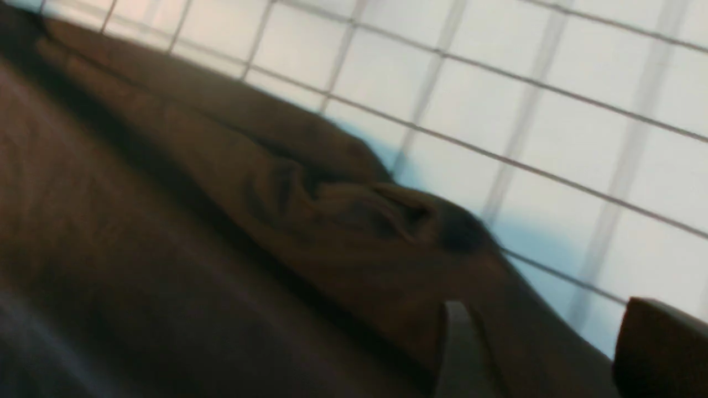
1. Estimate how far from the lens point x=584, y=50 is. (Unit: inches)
9.0 inches
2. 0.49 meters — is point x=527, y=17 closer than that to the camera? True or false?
true
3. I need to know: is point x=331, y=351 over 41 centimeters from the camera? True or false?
false
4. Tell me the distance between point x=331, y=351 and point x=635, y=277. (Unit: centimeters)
13.4 centimeters
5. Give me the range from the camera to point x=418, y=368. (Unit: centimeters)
21.6 centimeters
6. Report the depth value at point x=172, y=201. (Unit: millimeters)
247 millimeters
